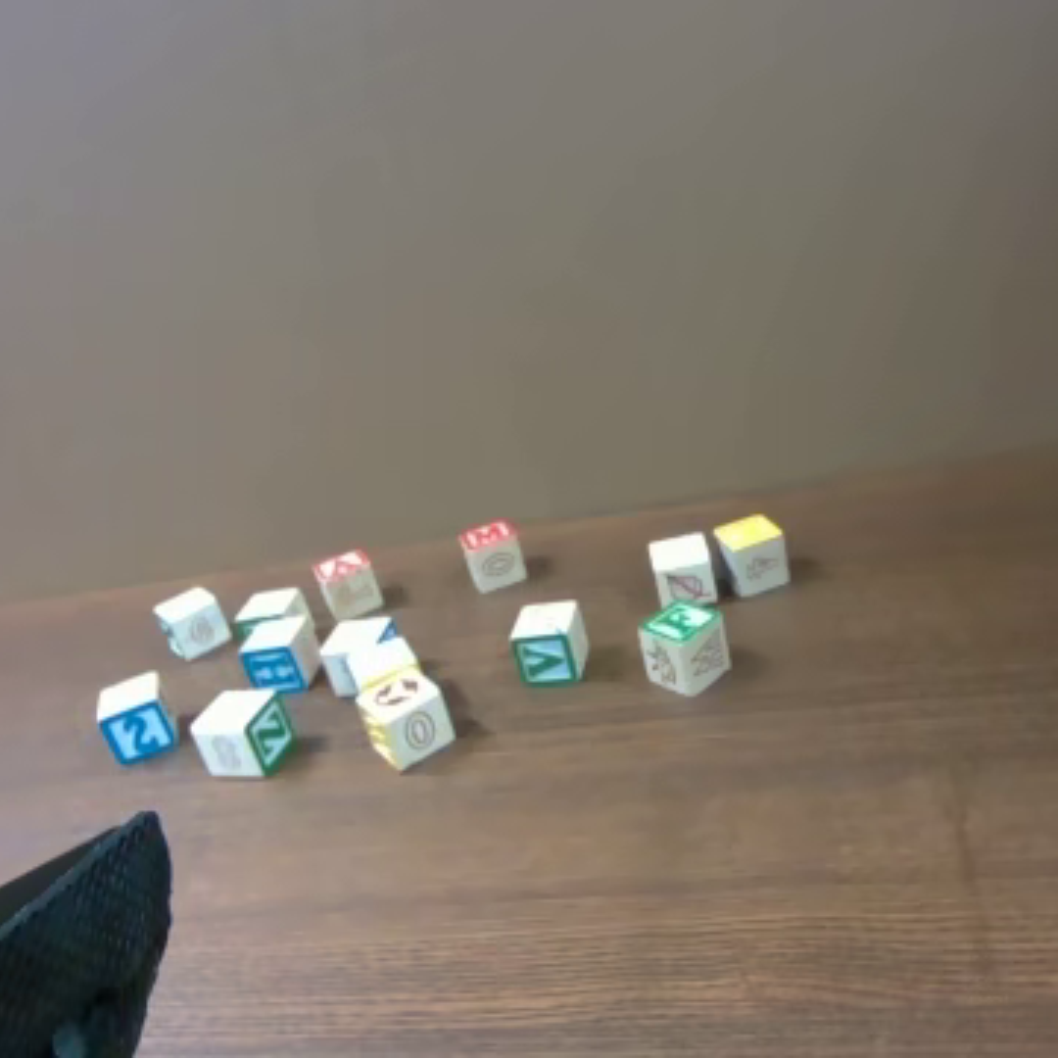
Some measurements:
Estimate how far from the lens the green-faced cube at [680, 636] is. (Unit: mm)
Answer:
433
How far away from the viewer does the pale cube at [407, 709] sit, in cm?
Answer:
42.1
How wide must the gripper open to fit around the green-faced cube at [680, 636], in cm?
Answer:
3.9
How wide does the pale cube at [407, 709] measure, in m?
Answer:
0.034
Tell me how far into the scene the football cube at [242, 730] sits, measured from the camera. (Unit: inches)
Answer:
17.1
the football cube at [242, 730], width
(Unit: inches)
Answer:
1.7
